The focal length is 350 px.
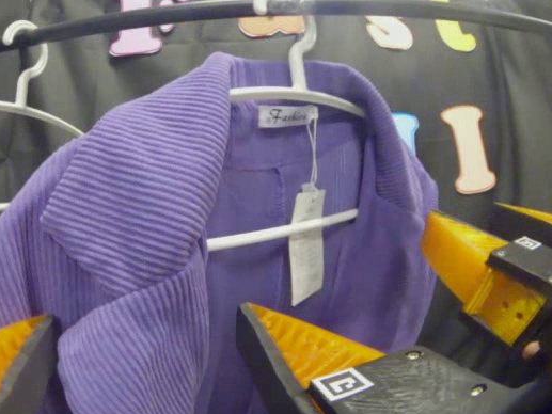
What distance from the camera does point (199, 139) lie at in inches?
5.70

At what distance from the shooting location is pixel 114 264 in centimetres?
12.5

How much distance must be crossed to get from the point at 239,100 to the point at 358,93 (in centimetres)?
10.9

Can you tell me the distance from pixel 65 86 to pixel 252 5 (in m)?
0.949

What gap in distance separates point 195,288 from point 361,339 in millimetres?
218

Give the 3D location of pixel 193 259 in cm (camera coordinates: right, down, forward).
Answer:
(-3.4, 2.6, 14.4)

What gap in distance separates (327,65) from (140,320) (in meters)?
0.229

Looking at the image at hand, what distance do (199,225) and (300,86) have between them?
139 millimetres

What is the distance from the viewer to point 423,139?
98.1 cm

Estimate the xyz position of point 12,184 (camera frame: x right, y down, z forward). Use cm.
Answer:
(-80.8, -5.1, 82.9)

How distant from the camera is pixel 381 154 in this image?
26.7 centimetres

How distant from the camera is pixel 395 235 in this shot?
0.274 metres

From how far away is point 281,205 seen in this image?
0.248 meters

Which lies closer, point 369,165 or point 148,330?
point 148,330

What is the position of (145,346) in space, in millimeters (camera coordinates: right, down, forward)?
(-47, 69, 127)

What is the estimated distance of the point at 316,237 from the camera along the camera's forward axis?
27.0 cm

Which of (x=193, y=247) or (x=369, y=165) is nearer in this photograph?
(x=193, y=247)

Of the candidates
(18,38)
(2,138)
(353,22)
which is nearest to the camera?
(18,38)

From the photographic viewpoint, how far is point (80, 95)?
87.4 cm

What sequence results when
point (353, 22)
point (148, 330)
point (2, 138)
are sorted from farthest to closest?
point (353, 22), point (2, 138), point (148, 330)

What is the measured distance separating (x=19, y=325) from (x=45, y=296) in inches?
0.90

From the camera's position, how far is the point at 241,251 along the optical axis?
0.781 ft

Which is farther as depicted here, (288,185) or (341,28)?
(341,28)
